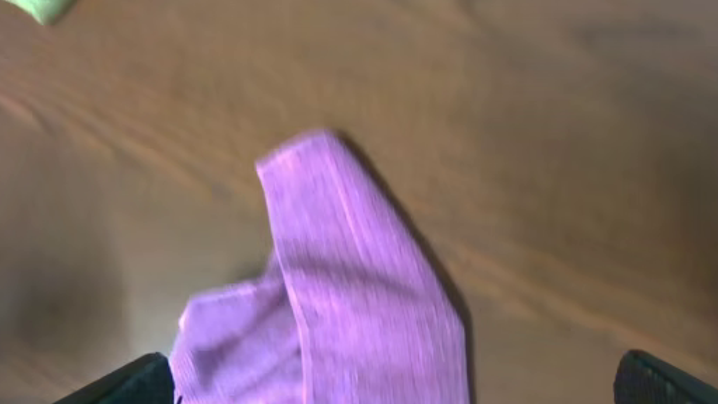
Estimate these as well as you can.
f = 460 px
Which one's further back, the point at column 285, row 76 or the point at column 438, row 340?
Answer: The point at column 285, row 76, I'd say.
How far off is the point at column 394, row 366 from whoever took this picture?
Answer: 32.4 centimeters or so.
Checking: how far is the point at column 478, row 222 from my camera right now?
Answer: About 35.0 centimeters from the camera.
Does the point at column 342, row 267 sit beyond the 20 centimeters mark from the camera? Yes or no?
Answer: yes
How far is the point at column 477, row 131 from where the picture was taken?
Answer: It's roughly 37.1 centimeters from the lens.
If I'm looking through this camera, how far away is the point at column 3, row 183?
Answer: Approximately 39.4 centimeters.
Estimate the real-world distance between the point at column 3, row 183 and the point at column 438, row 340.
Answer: Close to 37.7 centimeters.
